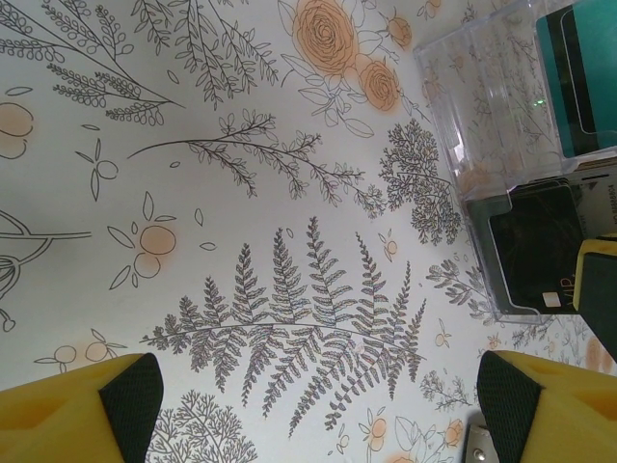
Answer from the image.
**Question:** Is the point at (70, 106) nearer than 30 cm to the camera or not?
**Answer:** yes

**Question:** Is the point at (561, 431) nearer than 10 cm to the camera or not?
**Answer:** yes

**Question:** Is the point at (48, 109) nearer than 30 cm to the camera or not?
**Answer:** yes

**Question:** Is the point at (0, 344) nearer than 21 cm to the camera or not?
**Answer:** yes

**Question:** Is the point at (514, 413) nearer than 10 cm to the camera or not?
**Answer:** yes

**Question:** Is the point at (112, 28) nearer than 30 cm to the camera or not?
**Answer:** yes

